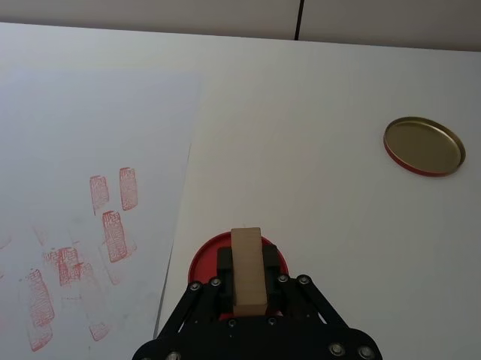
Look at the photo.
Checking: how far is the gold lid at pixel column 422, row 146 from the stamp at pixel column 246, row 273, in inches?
8 in
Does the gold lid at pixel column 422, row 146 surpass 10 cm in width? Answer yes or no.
No
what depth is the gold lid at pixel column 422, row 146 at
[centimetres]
25 cm
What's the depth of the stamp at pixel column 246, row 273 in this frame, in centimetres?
16 cm
